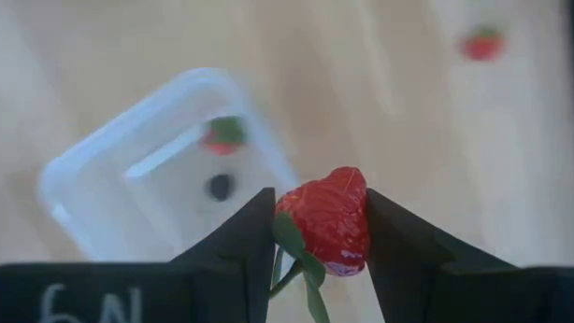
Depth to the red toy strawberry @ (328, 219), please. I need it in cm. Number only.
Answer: 8.7
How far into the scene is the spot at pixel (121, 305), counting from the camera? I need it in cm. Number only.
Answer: 3.6
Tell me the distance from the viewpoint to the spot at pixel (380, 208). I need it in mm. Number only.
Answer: 89
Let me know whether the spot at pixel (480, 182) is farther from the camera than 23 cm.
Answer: yes
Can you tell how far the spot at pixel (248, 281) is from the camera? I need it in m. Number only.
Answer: 0.066
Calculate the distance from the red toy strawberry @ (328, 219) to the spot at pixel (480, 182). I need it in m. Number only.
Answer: 0.265
